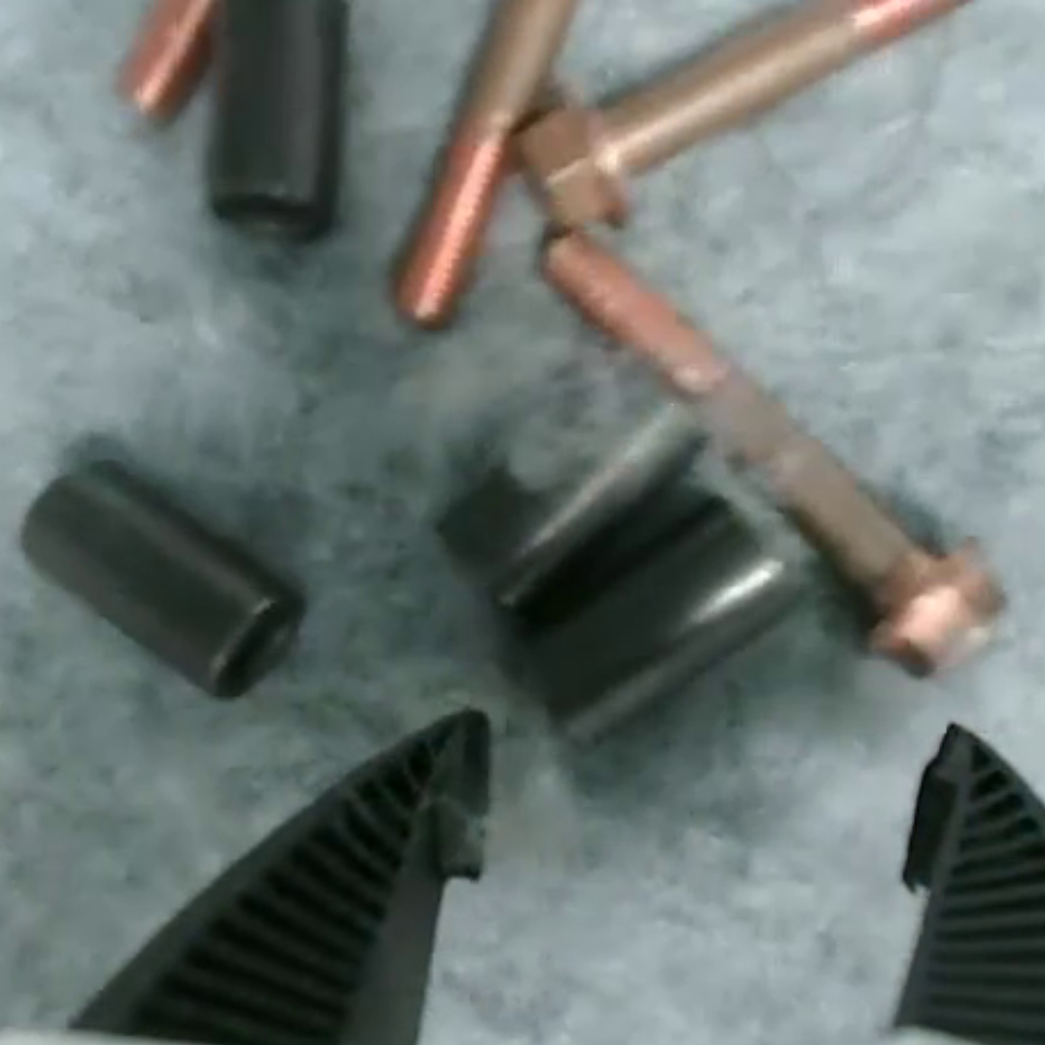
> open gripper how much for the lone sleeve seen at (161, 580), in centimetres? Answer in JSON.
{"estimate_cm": 1.8}
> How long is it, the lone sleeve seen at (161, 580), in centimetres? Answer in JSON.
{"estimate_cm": 3.7}
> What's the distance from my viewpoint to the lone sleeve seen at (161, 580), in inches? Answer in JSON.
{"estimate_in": 5.3}
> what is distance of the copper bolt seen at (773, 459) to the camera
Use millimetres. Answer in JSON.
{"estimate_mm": 138}
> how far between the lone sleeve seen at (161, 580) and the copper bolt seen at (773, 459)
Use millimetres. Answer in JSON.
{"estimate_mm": 82}
